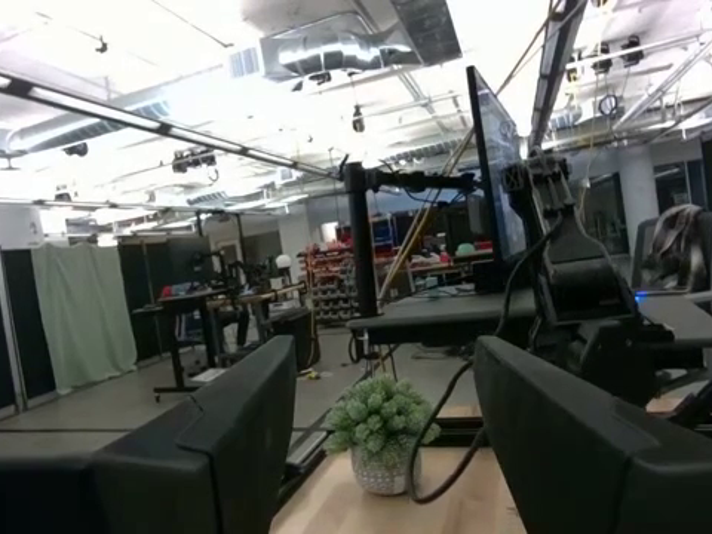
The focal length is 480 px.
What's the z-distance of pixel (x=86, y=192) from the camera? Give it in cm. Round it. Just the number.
520
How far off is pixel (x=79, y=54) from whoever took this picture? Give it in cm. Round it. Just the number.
343
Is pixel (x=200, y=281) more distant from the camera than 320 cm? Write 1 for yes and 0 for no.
1
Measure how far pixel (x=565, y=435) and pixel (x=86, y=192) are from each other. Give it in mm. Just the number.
6012
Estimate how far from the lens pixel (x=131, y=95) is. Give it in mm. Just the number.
3868
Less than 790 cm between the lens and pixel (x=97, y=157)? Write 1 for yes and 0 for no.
1
